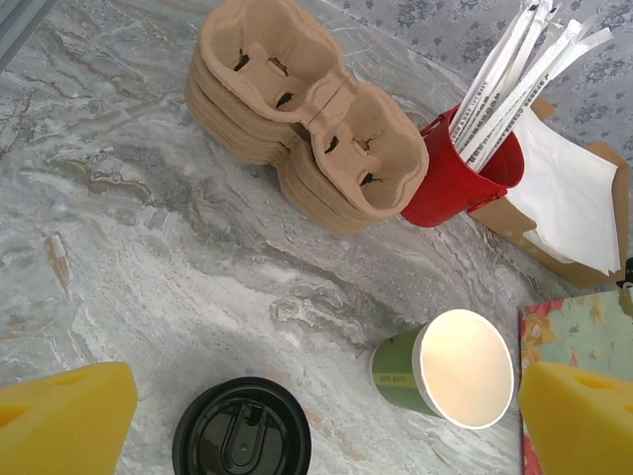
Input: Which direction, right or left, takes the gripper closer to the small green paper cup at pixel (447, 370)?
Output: right
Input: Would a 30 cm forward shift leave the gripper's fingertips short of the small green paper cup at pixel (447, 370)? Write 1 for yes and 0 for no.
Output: 0
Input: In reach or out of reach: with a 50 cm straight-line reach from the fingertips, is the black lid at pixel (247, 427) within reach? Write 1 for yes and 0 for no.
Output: 1
